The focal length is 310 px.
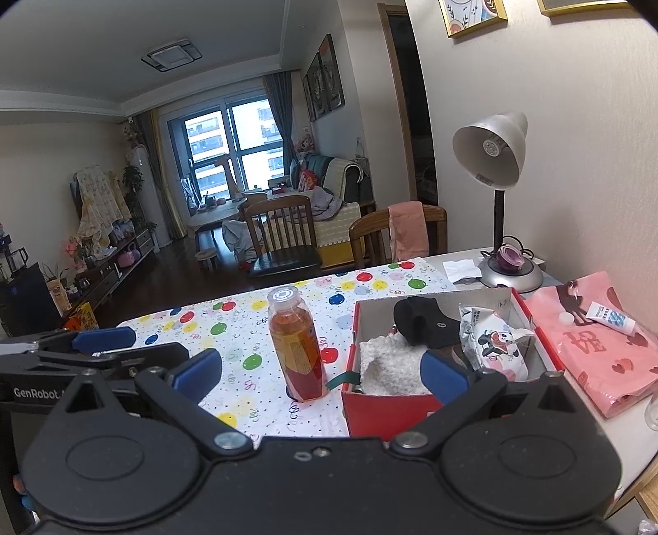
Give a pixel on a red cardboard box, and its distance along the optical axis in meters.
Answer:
[383, 408], 0.333 meters

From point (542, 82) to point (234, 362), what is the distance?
998 mm

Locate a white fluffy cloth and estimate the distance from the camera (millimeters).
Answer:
(387, 362), 392 millimeters

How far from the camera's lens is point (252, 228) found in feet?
6.678

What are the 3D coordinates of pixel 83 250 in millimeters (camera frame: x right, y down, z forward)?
(-2782, -345, 2749)

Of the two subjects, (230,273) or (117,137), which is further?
(117,137)

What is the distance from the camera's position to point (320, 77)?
2821 millimetres

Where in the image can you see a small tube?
[609, 315]

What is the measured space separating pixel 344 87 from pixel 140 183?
11.767 ft

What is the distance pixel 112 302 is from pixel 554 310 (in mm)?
3844

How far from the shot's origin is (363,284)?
791 mm

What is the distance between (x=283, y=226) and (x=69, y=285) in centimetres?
246.5

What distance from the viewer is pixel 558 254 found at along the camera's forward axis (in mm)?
653

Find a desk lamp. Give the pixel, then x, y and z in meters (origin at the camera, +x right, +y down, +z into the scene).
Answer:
(498, 185), at (0.335, -0.181, 0.500)

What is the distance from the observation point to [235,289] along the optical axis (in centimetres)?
272.7

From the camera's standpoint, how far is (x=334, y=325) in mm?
657

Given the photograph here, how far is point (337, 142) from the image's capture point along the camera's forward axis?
298.7 centimetres

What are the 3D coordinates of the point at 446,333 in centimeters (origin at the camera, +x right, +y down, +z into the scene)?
(16.9, 7.3, 39.3)

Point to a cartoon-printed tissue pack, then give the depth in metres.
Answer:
[494, 342], 0.340 metres

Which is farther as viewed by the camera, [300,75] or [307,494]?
[300,75]

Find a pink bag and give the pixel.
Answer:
[592, 346]

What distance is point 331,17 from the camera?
1.805 m

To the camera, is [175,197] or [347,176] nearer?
[347,176]
